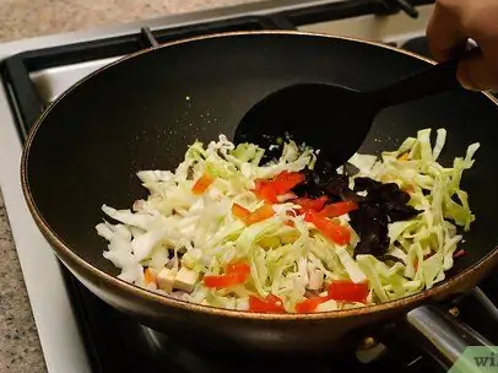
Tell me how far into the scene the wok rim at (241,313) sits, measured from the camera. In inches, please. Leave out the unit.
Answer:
25.1
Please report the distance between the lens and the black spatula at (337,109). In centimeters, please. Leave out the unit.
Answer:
83.7
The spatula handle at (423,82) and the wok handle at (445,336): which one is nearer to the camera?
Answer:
wok handle
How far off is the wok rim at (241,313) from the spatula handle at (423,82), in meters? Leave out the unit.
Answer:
0.216
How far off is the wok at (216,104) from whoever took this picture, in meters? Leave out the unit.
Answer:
0.882
